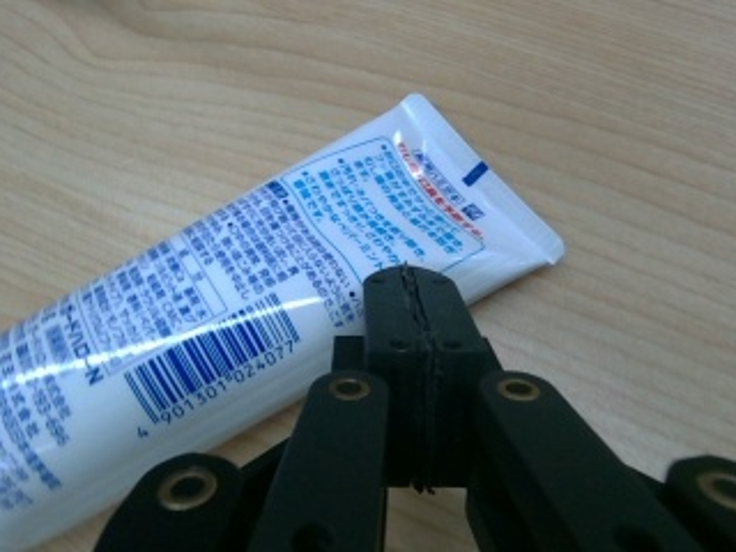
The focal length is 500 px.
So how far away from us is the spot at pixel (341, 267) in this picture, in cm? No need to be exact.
10 centimetres
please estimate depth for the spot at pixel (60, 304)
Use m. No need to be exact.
0.12 metres
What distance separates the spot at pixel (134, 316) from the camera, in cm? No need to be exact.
11 centimetres
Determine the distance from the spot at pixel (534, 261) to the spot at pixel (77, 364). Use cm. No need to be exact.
11 centimetres
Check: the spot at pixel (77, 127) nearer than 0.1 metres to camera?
no
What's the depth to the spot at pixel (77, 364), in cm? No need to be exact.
11 centimetres
